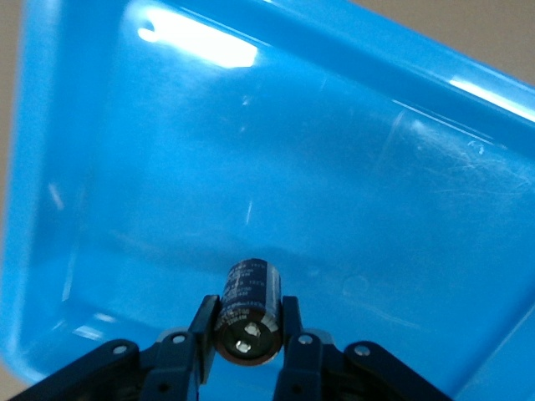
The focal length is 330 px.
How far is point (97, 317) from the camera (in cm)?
21.6
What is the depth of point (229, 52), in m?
0.16
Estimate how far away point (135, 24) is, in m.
0.15
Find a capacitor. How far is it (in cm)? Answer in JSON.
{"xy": [247, 311], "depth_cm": 13.3}
